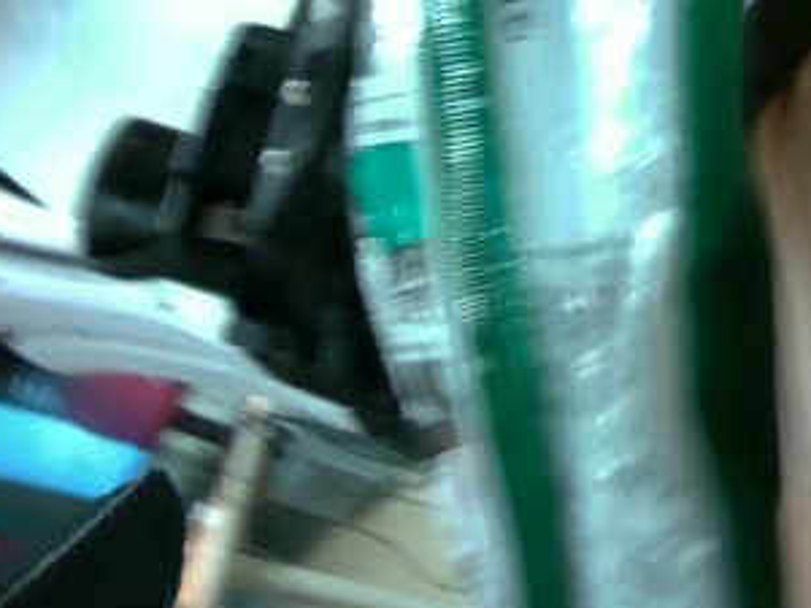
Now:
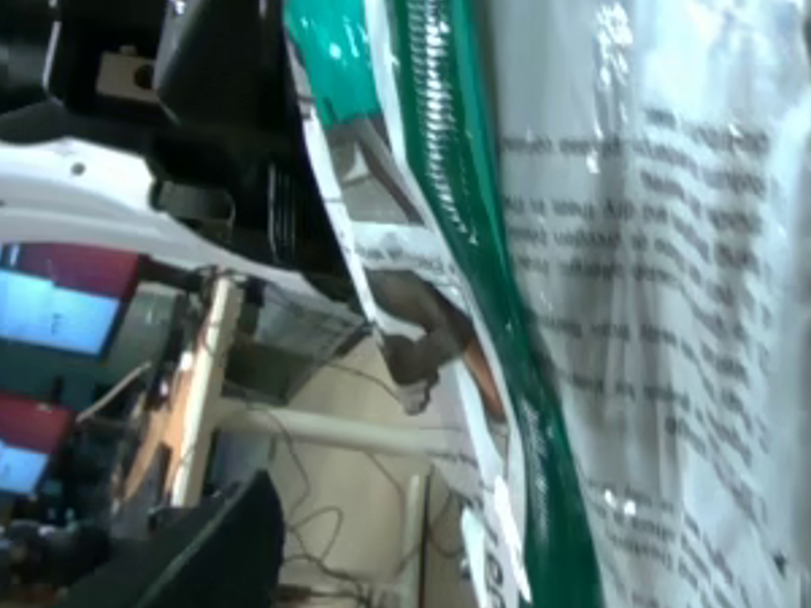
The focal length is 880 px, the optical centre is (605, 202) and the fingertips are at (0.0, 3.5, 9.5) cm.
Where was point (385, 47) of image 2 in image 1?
[427, 195]
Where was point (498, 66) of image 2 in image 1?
[505, 209]
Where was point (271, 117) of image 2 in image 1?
[331, 255]
